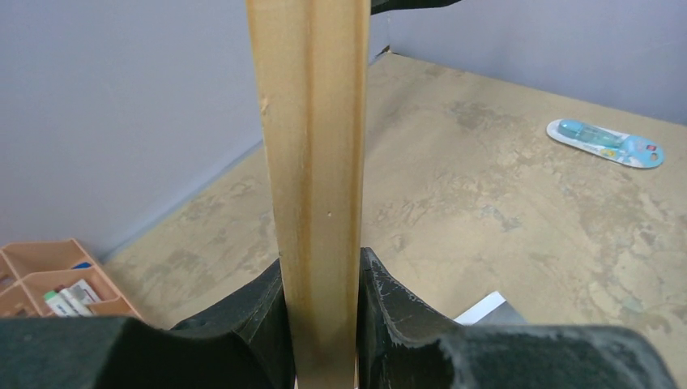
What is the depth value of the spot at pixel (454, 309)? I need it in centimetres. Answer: Approx. 41.7 centimetres
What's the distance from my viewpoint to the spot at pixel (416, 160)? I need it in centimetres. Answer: Approx. 60.0 centimetres
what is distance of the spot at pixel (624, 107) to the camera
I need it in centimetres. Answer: Approx. 64.3 centimetres
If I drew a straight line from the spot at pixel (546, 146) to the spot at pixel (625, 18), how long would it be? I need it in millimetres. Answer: Approx. 243 millimetres
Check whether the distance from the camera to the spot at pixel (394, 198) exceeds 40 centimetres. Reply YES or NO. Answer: YES
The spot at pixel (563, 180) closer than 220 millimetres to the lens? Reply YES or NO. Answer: NO
